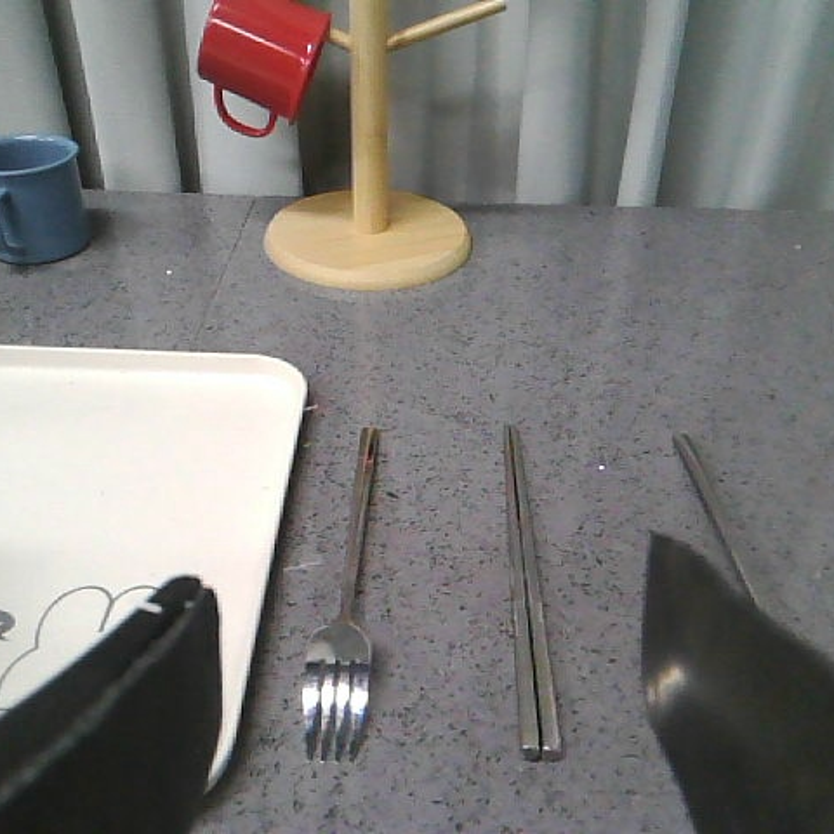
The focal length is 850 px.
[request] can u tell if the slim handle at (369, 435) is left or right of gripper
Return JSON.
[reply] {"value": "left"}
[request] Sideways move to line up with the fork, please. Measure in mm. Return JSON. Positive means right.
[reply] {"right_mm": -34}
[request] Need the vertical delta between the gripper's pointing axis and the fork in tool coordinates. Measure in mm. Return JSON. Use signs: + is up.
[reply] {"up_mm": -127}
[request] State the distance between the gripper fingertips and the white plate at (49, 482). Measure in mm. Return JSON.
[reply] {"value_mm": 333}
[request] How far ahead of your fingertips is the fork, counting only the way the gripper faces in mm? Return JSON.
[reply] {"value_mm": 164}
